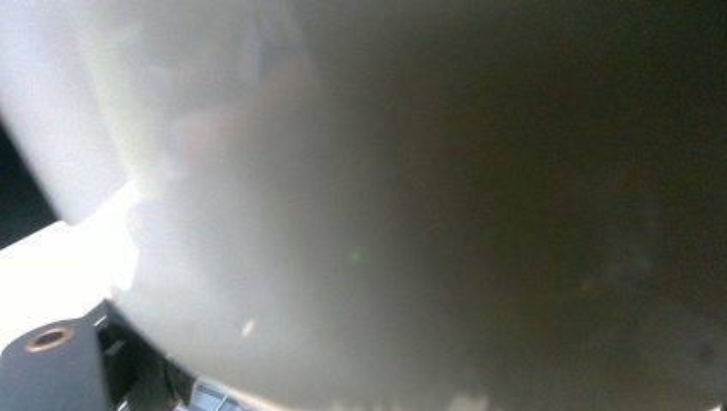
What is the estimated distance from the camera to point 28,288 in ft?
1.226

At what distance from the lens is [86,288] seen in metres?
0.375

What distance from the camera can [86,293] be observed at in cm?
36.9
